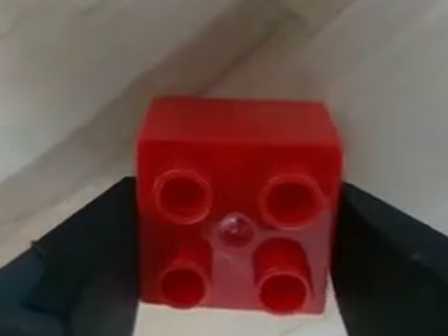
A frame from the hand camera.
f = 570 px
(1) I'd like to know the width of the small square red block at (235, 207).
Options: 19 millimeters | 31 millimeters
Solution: 31 millimeters
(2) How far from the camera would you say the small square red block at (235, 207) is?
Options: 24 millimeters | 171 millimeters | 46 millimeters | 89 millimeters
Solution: 89 millimeters
